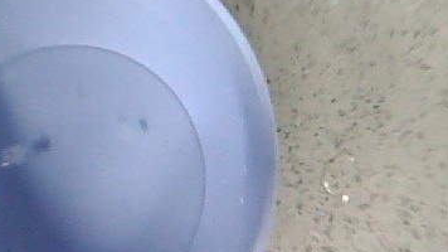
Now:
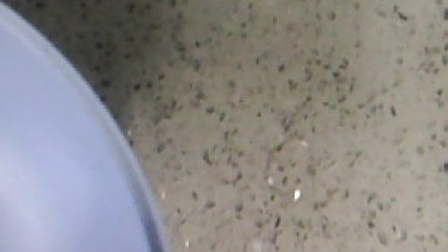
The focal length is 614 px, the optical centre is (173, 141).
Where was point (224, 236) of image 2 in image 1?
[288, 227]
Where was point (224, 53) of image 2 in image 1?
[289, 88]
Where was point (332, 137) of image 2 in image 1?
[374, 154]
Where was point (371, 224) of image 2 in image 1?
[406, 222]
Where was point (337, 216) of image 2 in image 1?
[379, 214]
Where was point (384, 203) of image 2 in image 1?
[416, 206]
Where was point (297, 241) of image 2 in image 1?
[347, 233]
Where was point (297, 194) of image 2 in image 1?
[347, 196]
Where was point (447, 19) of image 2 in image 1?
out of view
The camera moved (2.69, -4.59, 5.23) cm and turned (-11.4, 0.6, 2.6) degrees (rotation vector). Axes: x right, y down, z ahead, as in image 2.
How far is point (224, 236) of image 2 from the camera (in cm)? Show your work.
In image 1: (288, 227)
Lens distortion: small
Without the rotation = (288, 227) rotated by (11.4, -0.6, -2.6) degrees = (282, 99)
Shift in y = 99 − 236 = -137 px
Pixels from centre = 99 − 141 = -42 px
Depth = (focal length × move down − pixels from centre × move ahead) ÷ shift = (614 × (-4.59) − (-42) × 5.23) ÷ (-137) = (-2818.26 − (-219.66)) ÷ (-137) = -2598.6 ÷ (-137) = 19.0 cm
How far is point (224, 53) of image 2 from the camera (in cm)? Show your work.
In image 1: (289, 88)
Lens distortion: small
Without the rotation = (289, 88) rotated by (11.4, -0.6, -2.6) degrees = (281, -44)
Shift in y = -44 − 53 = -97 px
Pixels from centre = -44 − 141 = -185 px
Depth = (focal length × move down − pixels from centre × move ahead) ÷ shift = (614 × (-4.59) − (-185) × 5.23) ÷ (-97) = (-2818.26 − (-967.55)) ÷ (-97) = -1850.71 ÷ (-97) = 19.1 cm
